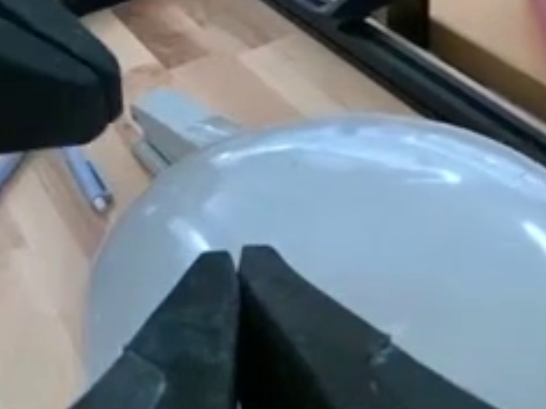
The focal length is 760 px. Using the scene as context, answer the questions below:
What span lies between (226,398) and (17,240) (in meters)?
0.337

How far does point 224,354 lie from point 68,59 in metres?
0.058

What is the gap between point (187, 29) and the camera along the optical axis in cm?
52.3

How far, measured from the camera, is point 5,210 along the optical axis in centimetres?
39.8

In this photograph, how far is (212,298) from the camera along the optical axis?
88 millimetres

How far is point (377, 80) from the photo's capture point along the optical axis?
17.96 inches

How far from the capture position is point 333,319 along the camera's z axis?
0.273ft

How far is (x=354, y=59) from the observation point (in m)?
0.470

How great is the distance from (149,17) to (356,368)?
50.3 centimetres

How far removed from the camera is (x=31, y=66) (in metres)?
0.109

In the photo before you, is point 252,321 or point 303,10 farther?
point 303,10

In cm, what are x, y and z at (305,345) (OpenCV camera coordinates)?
(0.3, 1.4, 7.7)

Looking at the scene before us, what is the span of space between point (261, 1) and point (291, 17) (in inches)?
1.55

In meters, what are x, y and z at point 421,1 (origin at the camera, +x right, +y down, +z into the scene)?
(0.093, -0.131, 0.499)

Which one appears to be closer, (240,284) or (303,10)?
(240,284)

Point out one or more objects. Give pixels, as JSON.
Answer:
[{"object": "globe", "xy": [398, 275]}]

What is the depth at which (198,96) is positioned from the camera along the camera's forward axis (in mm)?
464
